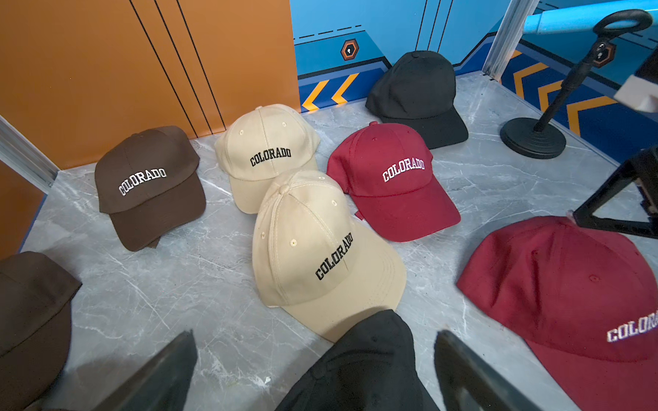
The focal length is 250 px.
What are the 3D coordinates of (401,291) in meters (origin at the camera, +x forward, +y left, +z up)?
(0.353, -0.100, -0.112)

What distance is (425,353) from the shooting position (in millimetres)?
327

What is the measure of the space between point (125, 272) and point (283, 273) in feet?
0.925

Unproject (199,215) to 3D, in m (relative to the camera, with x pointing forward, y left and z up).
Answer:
(0.438, 0.236, -0.017)

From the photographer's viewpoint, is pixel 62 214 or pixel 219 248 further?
pixel 62 214

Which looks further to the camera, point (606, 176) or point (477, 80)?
point (477, 80)

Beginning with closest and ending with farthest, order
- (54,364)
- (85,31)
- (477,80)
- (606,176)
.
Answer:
(54,364), (85,31), (606,176), (477,80)

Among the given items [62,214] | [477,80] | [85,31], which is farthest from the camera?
[477,80]

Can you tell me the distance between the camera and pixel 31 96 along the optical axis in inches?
17.38

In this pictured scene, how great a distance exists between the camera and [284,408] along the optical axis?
254 millimetres

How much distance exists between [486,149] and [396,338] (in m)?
0.442

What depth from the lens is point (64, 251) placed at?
16.19 inches

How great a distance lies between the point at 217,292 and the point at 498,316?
39.3cm

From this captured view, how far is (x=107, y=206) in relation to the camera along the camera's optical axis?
435 mm

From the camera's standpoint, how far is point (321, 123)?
61.5 cm

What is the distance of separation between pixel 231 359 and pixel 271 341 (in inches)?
2.11

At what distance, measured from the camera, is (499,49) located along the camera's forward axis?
73.1 centimetres

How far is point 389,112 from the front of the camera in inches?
22.64

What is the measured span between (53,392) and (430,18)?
93.9 cm

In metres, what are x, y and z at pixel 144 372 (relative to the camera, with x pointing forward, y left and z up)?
(0.067, 0.052, -0.044)

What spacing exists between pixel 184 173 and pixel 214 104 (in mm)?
194

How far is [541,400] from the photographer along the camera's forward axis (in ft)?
0.984
